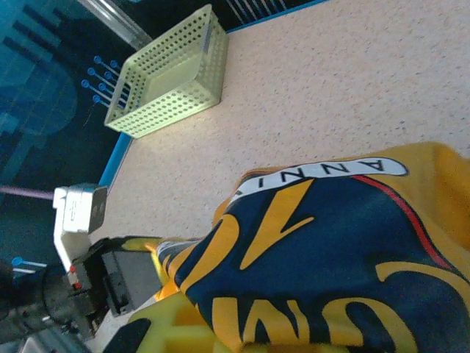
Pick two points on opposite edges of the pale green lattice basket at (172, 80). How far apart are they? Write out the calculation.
Real size ≈ 32.6 cm
Opposite edges: (106, 126), (227, 42)
Size in the image = √((227 - 106)² + (126 - 42)²) = 147 px
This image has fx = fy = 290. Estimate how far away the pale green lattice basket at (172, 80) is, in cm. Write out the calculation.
Depth = focal length × real size / size in the image = 290 × 32.6 / 147 = 64.3 cm
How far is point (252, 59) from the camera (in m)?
0.562
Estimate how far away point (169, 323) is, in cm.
6.2
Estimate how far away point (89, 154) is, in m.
0.735
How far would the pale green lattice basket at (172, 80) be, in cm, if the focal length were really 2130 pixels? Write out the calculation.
Depth = focal length × real size / size in the image = 2130 × 32.6 / 147 = 472.4 cm
